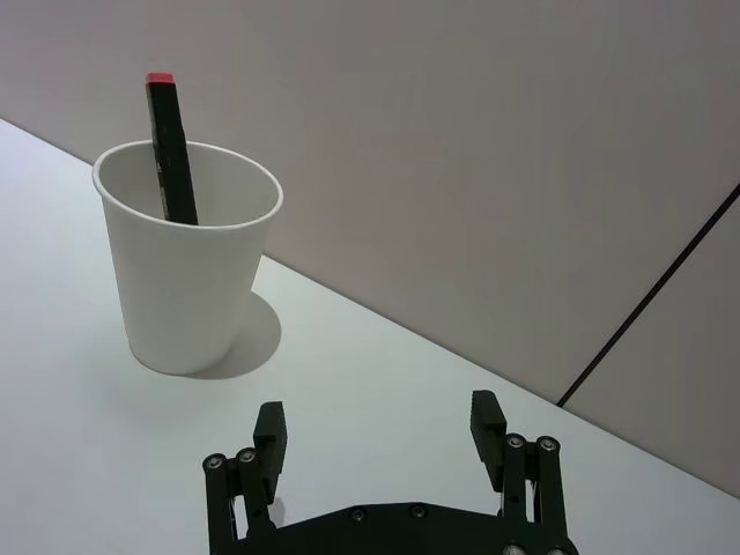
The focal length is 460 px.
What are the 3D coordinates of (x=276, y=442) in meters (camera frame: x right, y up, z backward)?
(-0.032, -0.057, -0.158)

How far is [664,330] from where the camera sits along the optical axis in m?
0.27

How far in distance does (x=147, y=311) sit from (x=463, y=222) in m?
0.19

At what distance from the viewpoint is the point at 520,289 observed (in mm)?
300

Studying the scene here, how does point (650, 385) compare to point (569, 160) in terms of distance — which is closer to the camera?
point (569, 160)

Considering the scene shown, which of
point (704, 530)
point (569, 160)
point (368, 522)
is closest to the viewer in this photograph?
point (368, 522)

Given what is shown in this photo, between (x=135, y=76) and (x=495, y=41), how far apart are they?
27.3 centimetres

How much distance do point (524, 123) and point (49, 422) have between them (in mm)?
297

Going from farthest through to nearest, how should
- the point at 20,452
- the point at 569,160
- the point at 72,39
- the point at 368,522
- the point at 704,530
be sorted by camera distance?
the point at 72,39, the point at 704,530, the point at 569,160, the point at 20,452, the point at 368,522

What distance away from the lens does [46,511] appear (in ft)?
0.65

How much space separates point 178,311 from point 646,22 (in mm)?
267

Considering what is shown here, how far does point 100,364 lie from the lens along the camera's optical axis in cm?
25.7

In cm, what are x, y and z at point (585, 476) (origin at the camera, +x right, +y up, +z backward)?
(13.8, -12.6, -28.6)

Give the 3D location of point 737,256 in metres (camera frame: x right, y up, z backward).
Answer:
(0.198, 0.012, -0.241)

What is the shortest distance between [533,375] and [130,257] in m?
0.27

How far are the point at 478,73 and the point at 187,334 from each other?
0.703 feet

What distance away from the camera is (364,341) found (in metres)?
0.33

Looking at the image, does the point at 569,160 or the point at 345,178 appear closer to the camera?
the point at 569,160

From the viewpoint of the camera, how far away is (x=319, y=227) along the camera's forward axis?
0.34 meters

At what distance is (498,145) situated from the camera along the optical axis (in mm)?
266

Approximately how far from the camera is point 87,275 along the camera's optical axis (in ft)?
1.00

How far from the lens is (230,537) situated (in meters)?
0.12

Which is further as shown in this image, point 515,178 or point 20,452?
point 515,178
